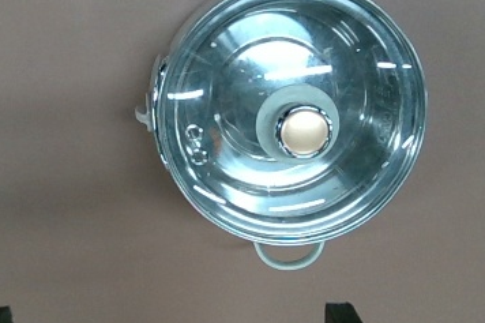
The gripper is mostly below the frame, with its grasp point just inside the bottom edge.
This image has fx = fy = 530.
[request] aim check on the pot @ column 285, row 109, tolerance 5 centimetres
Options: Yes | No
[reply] No
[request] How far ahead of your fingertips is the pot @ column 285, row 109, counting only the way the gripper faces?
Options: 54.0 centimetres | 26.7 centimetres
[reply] 26.7 centimetres
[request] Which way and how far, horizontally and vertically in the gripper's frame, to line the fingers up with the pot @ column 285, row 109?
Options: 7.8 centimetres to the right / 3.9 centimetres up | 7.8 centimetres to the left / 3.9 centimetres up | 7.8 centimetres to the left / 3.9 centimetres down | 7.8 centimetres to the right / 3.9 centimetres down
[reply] 7.8 centimetres to the right / 3.9 centimetres up
